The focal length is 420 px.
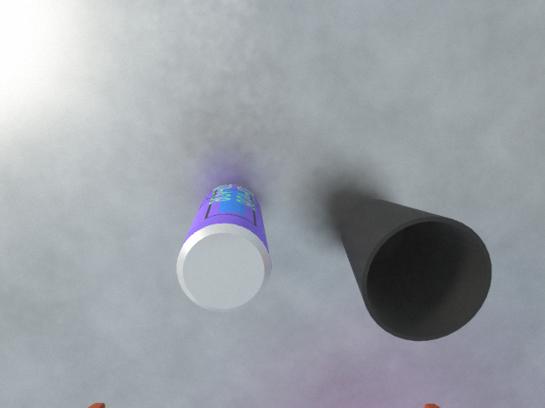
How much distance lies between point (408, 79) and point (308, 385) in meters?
0.295

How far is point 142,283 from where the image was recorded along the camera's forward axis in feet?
1.218

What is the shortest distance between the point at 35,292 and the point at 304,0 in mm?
334

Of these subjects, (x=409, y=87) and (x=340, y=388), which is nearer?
(x=409, y=87)

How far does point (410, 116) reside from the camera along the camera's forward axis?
0.356 m

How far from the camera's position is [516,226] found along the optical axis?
0.385m

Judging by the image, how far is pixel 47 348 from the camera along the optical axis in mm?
378

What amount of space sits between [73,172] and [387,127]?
0.867ft

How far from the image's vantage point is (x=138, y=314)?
0.377 meters

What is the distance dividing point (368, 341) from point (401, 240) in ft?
0.339

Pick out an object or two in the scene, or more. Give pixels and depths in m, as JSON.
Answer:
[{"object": "cup", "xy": [415, 269], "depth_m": 0.341}, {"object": "can", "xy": [225, 252], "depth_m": 0.230}]

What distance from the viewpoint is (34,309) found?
369mm

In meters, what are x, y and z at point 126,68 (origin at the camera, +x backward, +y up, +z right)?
(-0.332, 0.107, -0.115)

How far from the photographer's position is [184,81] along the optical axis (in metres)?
0.337

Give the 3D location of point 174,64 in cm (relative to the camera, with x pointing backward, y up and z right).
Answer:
(-33.4, 11.1, -7.7)

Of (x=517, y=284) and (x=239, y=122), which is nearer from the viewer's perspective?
(x=239, y=122)

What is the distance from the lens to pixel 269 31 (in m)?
0.333

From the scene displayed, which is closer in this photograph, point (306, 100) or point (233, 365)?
point (306, 100)
